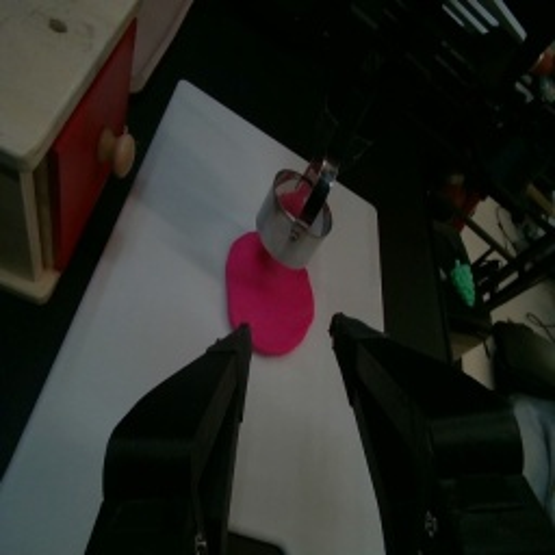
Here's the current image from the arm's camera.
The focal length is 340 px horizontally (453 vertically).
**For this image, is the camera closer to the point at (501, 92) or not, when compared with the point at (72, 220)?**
No

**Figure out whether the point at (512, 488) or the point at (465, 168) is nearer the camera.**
The point at (512, 488)

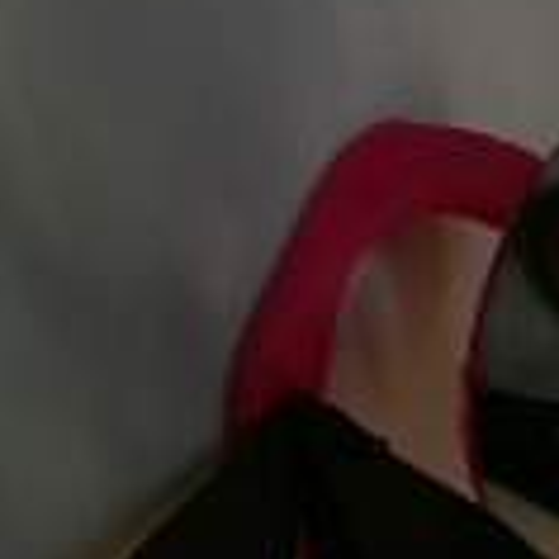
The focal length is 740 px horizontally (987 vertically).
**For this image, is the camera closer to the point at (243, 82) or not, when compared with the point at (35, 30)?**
No

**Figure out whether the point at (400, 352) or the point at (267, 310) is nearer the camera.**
The point at (267, 310)

